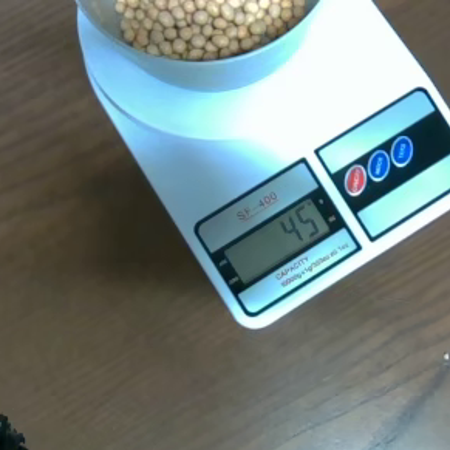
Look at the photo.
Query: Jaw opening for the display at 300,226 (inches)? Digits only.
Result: 0.8
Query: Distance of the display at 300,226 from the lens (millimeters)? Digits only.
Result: 255
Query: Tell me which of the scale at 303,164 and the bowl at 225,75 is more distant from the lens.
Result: scale
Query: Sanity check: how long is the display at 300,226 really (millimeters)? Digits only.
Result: 51
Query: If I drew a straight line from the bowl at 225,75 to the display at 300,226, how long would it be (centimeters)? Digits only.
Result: 8.1
